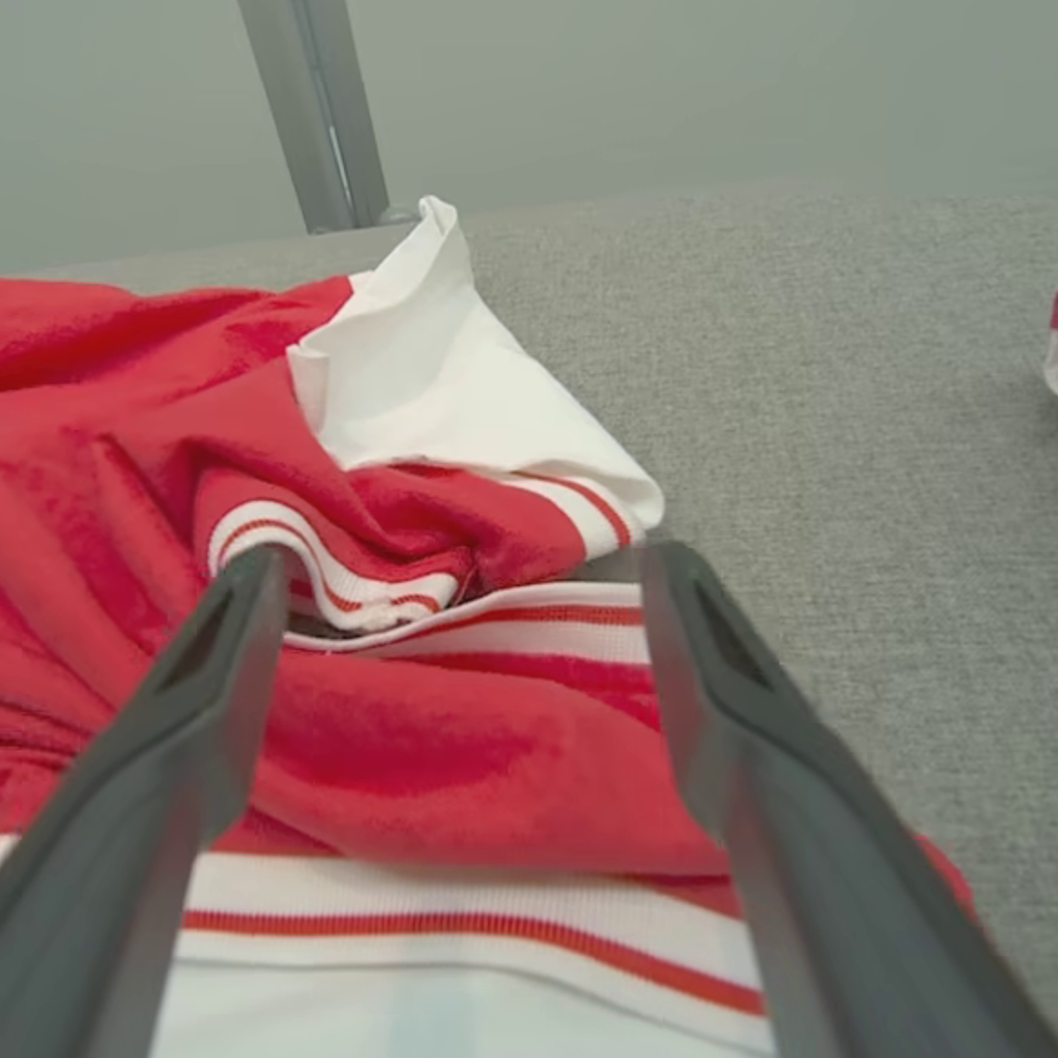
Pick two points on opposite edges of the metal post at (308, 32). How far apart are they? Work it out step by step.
Physical size ≈ 7.5 cm
Opposite edges: (250, 45), (351, 23)
Size in pixels = √((351 − 250)² + (45 − 23)²) = 103 px
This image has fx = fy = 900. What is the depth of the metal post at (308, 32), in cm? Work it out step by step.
Distance = focal length × physical size / size in pixels = 900 × 7.5 / 103 = 65.5 cm
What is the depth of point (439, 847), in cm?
14.5
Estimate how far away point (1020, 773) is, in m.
0.153
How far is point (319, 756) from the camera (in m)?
0.156
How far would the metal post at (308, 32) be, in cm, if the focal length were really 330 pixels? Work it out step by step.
Distance = focal length × physical size / size in pixels = 330 × 7.5 / 103 = 24.0 cm
